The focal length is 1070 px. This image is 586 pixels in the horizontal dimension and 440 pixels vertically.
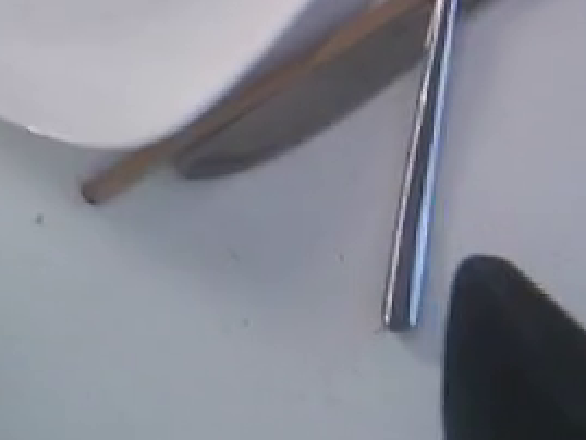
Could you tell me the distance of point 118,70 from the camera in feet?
1.064

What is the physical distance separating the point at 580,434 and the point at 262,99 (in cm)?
23.3

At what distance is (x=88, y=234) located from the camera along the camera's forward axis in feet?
1.047

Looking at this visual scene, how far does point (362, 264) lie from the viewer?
1.053 ft

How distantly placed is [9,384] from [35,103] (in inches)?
3.19

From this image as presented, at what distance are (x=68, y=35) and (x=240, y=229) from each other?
8.1cm

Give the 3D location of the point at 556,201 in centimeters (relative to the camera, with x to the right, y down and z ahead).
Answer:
(7.9, -0.6, 33.0)

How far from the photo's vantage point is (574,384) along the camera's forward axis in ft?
0.337

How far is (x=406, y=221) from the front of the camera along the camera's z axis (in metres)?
0.323

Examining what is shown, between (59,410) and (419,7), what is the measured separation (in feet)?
0.534

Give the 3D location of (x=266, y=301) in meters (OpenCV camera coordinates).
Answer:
(-0.008, 0.023, 0.317)

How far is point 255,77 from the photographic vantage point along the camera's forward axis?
328mm

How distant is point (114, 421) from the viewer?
30.8cm

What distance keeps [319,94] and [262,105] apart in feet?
0.059

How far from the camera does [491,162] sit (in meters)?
0.331

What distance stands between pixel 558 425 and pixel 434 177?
0.738 ft

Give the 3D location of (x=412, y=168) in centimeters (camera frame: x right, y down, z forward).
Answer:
(3.6, -1.6, 32.7)

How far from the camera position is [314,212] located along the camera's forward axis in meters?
0.324
